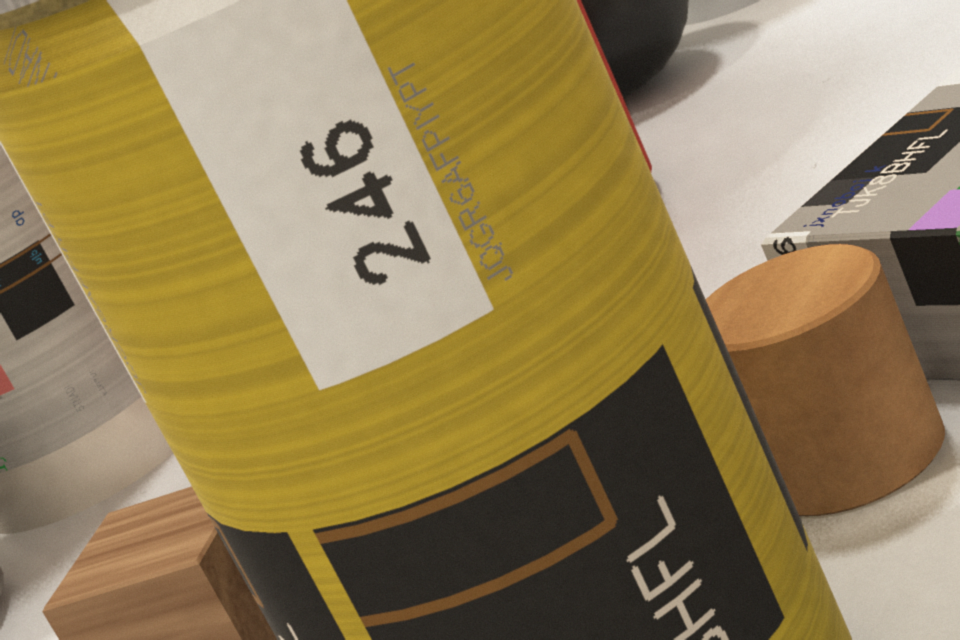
How far does the camera sit from the cylinder near <830, 375>?
A: 0.49 m
B: 0.27 m
B: 0.27 m

Is the separation between point <122, 237> and the camera under 0.1 m?
A: Yes
B: No
B: No

How far is point <700, 526> located from the cylinder near <830, 375>?
A: 0.04 m
B: 0.14 m
C: 0.07 m
D: 0.27 m
C: 0.07 m

Find the real distance, not the image one, between point <705, 271> and point <97, 211>.
A: 0.32 m
B: 0.14 m
C: 0.09 m
D: 0.21 m
D: 0.21 m

